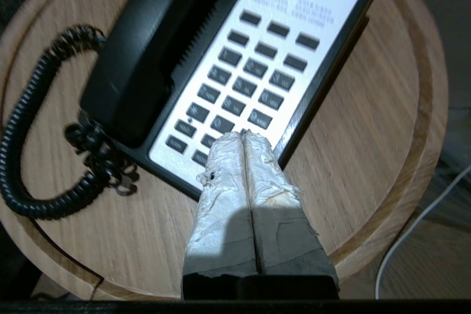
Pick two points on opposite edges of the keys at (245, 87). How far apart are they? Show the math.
Physical size ≈ 1.5 cm
Endpoints: (234, 82), (254, 92)
Size in the image = sqrt((254 - 234)^2 + (92 - 82)^2) = 22 px
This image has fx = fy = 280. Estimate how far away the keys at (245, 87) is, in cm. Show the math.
Depth = focal length * physical size / size in the image = 280 * 1.5 / 22 = 19.1 cm
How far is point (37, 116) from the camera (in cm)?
25.3
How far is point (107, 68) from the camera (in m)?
0.176
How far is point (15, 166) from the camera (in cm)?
23.5
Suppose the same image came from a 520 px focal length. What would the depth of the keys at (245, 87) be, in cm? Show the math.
Depth = focal length * physical size / size in the image = 520 * 1.5 / 22 = 35.5 cm
